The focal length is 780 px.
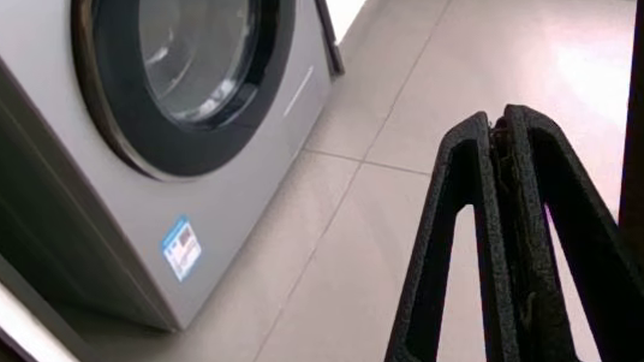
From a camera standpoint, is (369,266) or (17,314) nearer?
(17,314)

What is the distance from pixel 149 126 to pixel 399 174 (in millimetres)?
537

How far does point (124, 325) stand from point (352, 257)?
1.313 ft

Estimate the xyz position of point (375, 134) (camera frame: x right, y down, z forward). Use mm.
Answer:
(106, -91, 1514)

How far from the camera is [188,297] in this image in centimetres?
124.7

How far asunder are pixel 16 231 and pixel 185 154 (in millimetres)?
298

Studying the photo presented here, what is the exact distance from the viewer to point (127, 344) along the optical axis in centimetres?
136.6

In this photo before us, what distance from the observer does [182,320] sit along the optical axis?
1257 millimetres

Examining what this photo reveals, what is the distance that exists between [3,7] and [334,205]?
0.723 m

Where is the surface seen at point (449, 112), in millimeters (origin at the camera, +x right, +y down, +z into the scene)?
(249, -133, 1492)

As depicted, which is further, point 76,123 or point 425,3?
point 425,3

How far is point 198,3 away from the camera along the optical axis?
1.116 metres

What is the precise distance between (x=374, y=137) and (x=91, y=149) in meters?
0.639

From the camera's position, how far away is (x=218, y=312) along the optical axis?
1371 mm

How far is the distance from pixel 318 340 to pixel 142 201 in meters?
0.389

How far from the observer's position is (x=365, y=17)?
1632 mm

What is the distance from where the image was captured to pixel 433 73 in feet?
5.149

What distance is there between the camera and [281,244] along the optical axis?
1423mm

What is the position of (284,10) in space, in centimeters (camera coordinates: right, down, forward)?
(-5.8, -27.3, 125.9)

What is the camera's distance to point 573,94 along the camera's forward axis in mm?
1449
